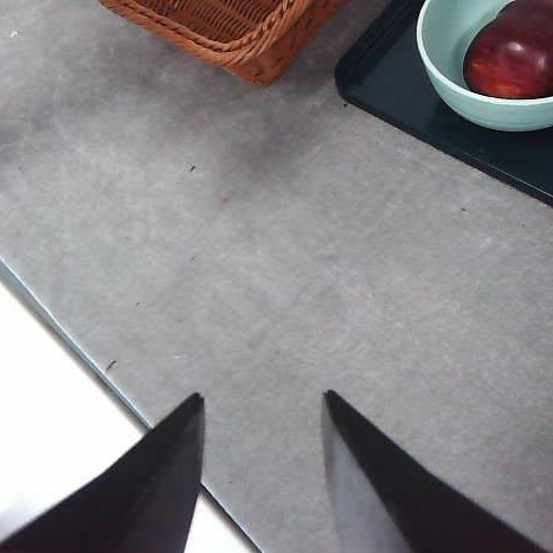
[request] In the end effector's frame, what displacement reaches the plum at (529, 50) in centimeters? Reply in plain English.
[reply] Measured from the fingertips in the gripper frame, the plum at (529, 50) lies 14.5cm right, 8.4cm up and 21.1cm forward.
